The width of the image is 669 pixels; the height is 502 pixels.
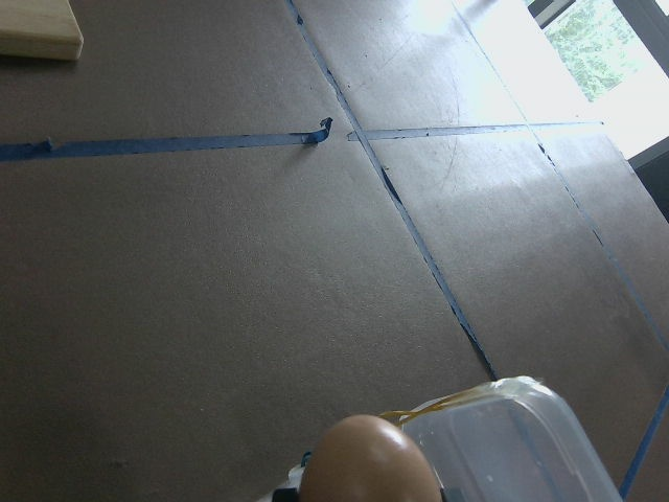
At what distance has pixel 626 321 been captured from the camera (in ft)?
2.07

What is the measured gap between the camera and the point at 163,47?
0.35 meters

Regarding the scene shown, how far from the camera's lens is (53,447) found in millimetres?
204

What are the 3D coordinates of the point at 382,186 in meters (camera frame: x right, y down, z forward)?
(0.042, -0.060, 0.437)

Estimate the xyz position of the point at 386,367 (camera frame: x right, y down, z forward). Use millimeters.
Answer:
(36, 79, 340)

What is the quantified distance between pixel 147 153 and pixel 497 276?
1.133 ft

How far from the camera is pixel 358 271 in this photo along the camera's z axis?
1.204ft

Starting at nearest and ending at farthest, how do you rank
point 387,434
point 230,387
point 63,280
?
point 387,434, point 63,280, point 230,387

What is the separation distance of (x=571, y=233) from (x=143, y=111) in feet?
1.84

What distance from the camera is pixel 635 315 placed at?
2.160 ft

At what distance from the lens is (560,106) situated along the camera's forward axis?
2.951ft

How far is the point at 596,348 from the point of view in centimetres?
54.6

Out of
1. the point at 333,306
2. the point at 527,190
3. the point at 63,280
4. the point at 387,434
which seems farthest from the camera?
the point at 527,190

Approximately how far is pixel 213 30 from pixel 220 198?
0.532 ft

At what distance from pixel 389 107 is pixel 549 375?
0.31 m

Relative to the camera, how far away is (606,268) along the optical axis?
0.68 m

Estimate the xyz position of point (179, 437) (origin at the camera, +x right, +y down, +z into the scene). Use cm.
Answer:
(-7.6, 8.9, 23.7)

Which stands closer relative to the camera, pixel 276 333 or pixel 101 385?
pixel 101 385

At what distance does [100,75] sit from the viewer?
0.999 ft

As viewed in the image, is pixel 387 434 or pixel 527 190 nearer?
pixel 387 434

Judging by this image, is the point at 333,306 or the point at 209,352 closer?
the point at 209,352

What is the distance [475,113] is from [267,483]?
0.54 m

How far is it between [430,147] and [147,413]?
1.303 ft
